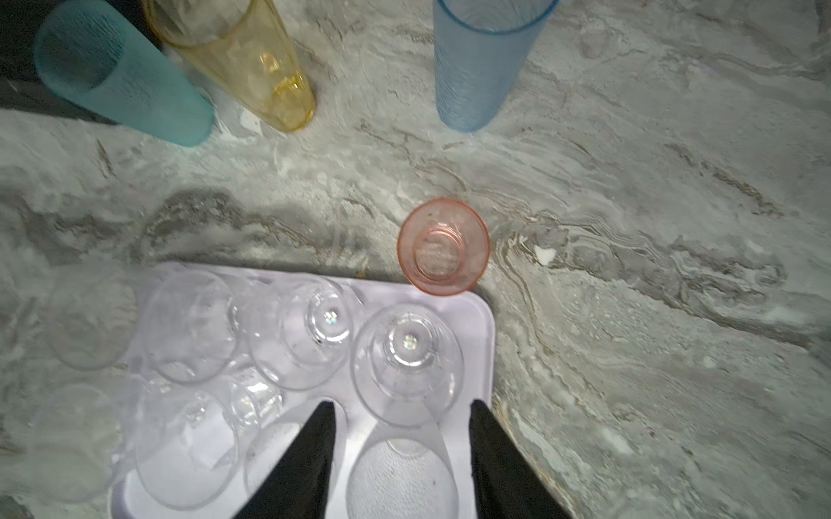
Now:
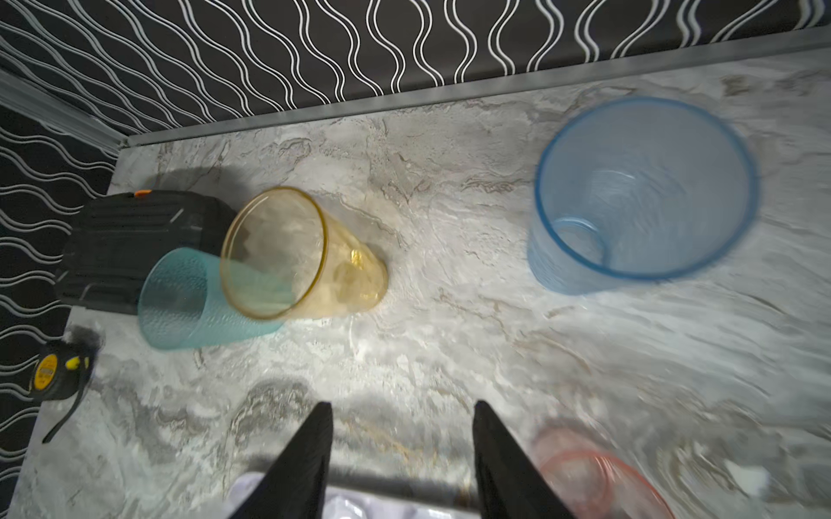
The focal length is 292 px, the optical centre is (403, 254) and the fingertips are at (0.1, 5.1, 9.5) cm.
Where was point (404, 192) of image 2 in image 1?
[338, 28]
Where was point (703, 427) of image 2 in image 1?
[527, 226]
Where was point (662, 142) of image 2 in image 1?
out of view
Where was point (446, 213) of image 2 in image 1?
[376, 54]
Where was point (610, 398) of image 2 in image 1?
[475, 207]
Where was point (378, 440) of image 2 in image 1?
[294, 239]
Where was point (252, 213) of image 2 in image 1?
out of view
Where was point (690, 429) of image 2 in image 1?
[520, 227]
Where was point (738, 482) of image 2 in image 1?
[538, 257]
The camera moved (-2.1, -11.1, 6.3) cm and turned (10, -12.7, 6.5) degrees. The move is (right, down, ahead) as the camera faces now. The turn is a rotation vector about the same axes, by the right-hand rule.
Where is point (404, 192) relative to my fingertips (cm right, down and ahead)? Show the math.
Same point in image 1: (338, 28)
Lens distortion: small, but non-square pixels can throw off triangulation
Estimated depth ≈ 32.5 cm
Right of the camera ≈ 0.0 cm
Down from the camera ≈ -6.5 cm
From the fingertips = (right, down, depth) - fingertips = (0.0, -6.5, 32.5) - (0.1, 5.1, 9.5) = (-0.1, -11.6, 23.0) cm
Would closing now pinch that exact spot? no
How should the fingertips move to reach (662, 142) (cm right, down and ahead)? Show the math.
Same point in image 1: out of view, so can't triangulate
Estimated depth ≈ 14.8 cm
Right of the camera ≈ 13.2 cm
Down from the camera ≈ -5.3 cm
From the fingertips = (right, down, depth) - fingertips = (13.2, -5.3, 14.8) - (0.1, 5.1, 9.5) = (13.1, -10.4, 5.3) cm
Would closing now pinch that exact spot? no
